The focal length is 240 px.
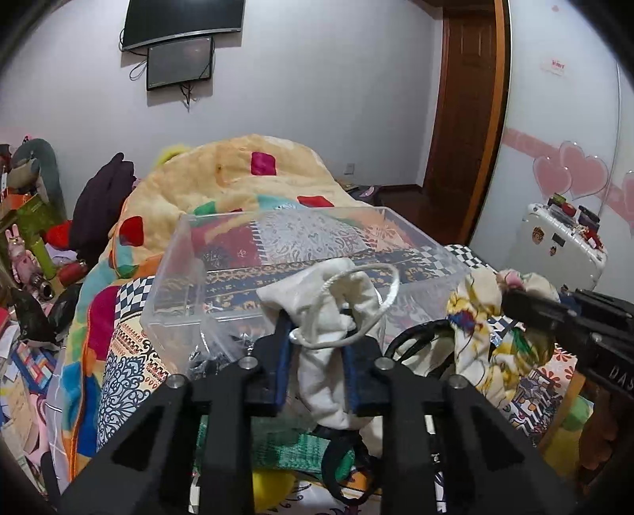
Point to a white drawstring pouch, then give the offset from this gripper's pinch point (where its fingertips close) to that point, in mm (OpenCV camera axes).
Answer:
[340,293], offset (11, -17, -17)

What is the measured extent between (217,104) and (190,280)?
1.438 meters

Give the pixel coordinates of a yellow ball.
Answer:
(274, 487)

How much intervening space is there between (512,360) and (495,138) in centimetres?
129.8

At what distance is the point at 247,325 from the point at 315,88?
1.713 meters

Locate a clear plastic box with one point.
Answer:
(277, 214)

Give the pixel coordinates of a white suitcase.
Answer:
(555, 246)

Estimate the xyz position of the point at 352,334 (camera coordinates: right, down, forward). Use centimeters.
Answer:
(1.4, 3.3, 9.7)

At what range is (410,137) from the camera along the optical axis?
1.937m

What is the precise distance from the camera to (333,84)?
1402 mm

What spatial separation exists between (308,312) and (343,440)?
65 mm

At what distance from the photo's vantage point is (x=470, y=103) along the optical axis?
1427mm

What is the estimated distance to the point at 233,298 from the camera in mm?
245

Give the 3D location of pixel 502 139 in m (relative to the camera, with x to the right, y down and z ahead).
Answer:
(0.965, -0.609, 0.887)

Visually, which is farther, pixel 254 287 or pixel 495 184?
pixel 495 184

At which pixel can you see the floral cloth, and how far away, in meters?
[471,309], 0.122 meters

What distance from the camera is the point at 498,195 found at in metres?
1.015

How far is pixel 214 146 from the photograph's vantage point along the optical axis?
0.695 meters

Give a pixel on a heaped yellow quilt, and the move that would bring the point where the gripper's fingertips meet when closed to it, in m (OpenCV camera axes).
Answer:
[246, 174], offset (-0.219, -0.284, 0.566)

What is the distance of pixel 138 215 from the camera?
0.527 metres

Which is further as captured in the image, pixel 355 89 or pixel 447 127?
pixel 447 127

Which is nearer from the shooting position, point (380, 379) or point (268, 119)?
point (380, 379)

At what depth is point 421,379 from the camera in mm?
69
